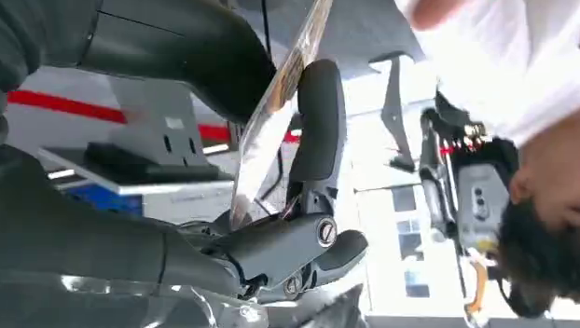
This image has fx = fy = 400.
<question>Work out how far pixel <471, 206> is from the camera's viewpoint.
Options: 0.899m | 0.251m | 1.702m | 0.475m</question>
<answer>1.702m</answer>
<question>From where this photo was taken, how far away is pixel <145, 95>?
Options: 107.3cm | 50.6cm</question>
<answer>107.3cm</answer>
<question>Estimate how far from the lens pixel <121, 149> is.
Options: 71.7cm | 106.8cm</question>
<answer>106.8cm</answer>
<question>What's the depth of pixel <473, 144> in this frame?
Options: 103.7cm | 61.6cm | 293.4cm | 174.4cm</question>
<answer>174.4cm</answer>
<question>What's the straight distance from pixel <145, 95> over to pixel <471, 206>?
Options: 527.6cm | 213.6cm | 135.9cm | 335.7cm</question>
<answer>135.9cm</answer>
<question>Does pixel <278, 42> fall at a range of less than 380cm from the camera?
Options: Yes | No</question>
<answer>Yes</answer>
